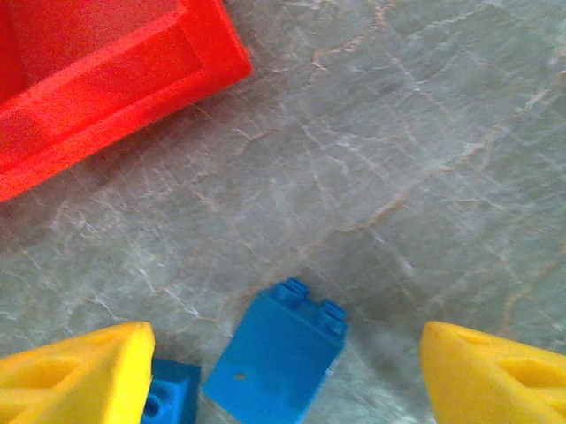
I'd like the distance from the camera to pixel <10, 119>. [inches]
4.8
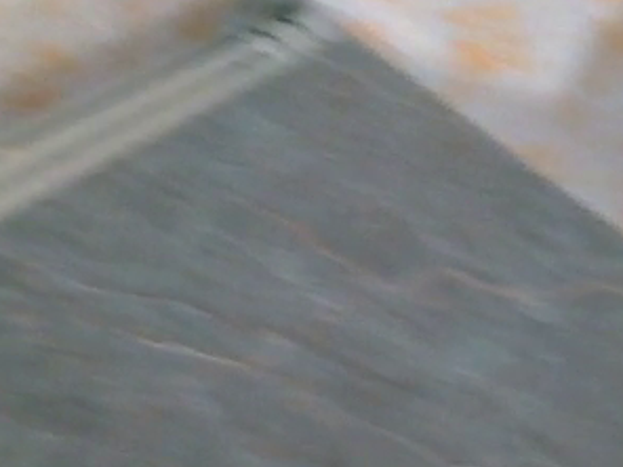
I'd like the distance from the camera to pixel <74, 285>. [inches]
13.6
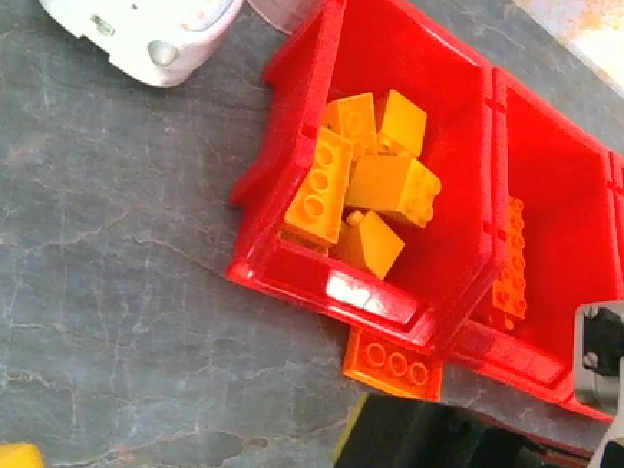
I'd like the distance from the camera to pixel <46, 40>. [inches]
11.2
